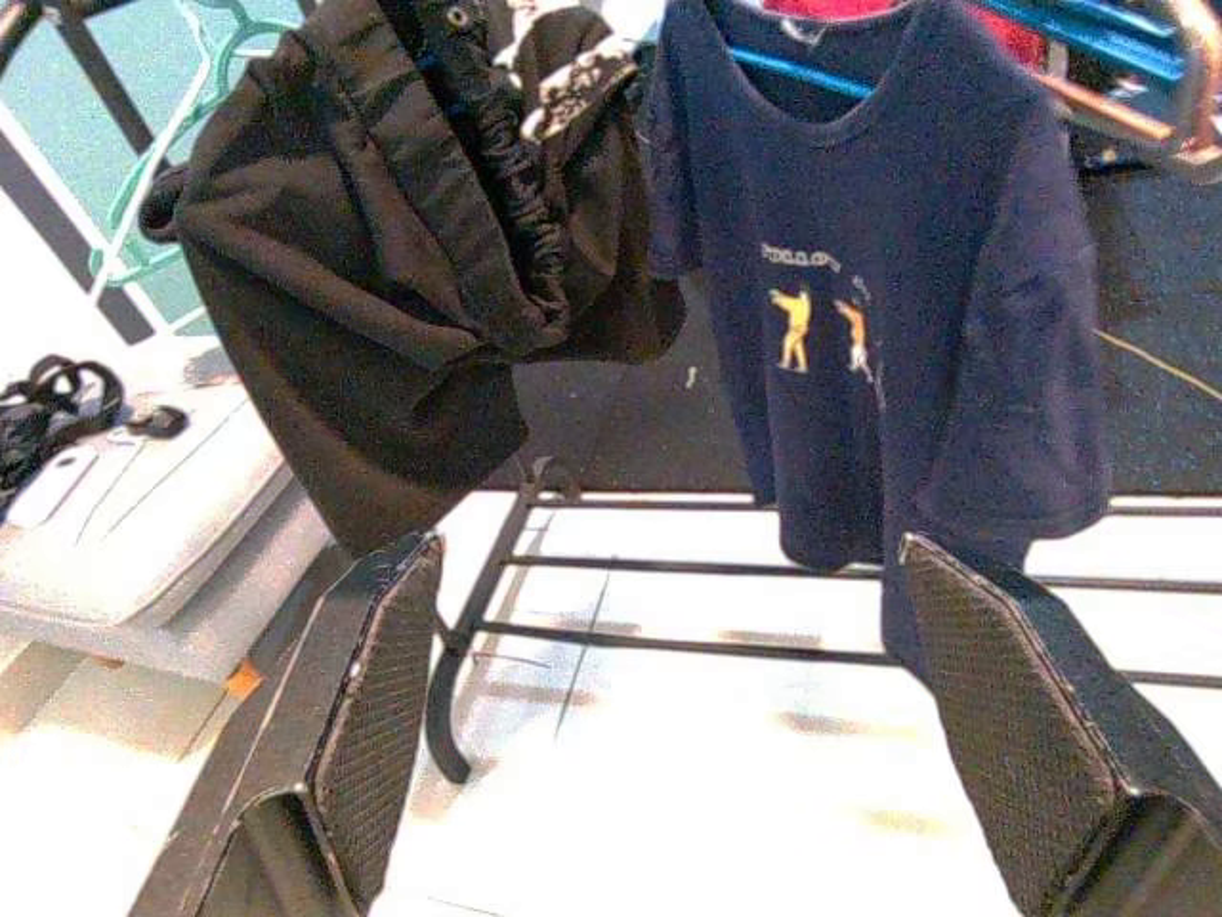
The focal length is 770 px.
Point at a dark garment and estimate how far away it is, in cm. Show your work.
Position in the image: (350, 258)
Edge pixels: (281, 44), (518, 360)
Size in the image = √((518 − 281)² + (360 − 44)²) = 395 px
Actual size ≈ 24.2 cm
Depth = focal length × actual size ÷ size in the image = 770 × 24.2 ÷ 395 = 47.2 cm
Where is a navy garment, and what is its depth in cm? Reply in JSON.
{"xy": [957, 199], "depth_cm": 38.6}
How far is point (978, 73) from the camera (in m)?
0.35
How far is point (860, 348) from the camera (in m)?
0.54
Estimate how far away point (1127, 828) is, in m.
0.07
